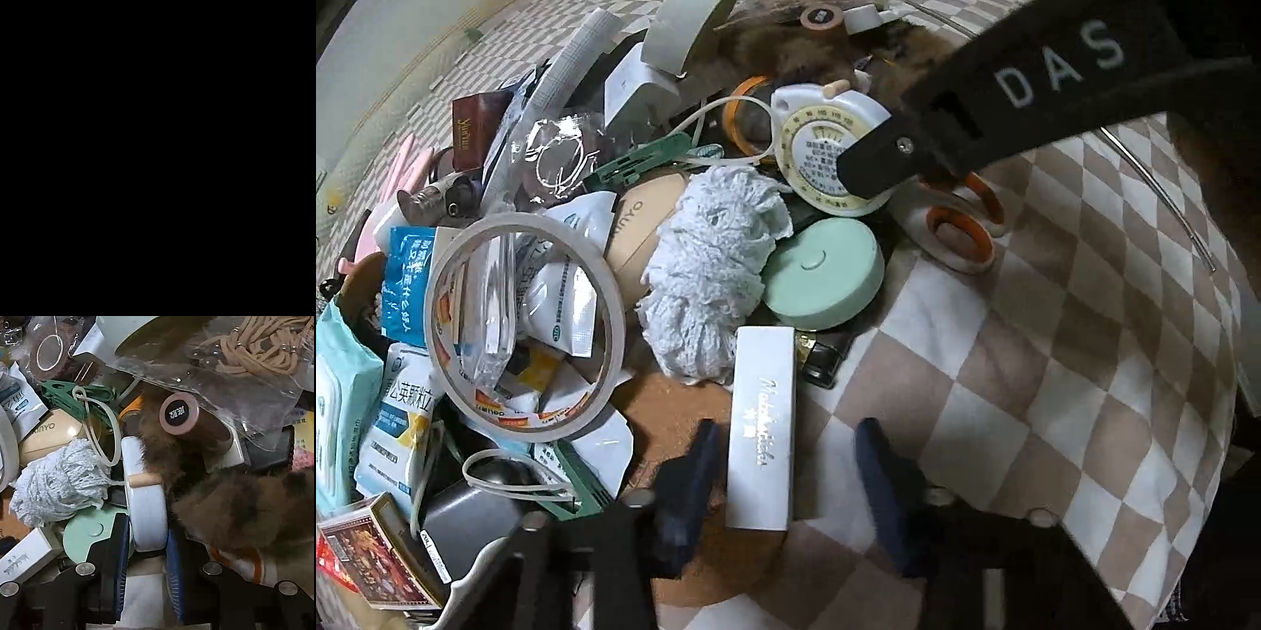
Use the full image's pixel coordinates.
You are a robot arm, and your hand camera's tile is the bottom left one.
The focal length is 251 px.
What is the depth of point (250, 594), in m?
0.07
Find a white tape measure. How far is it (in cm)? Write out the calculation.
Location: (148, 503)
Opposite edges: (140, 441), (151, 551)
Apparent size = √((151 − 140)² + (551 − 441)²) = 111 px
True size ≈ 4.9 cm
Distance = focal length × true size ÷ apparent size = 251 × 4.9 ÷ 111 = 11.1 cm
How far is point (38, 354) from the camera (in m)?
0.17
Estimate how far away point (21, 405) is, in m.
0.16
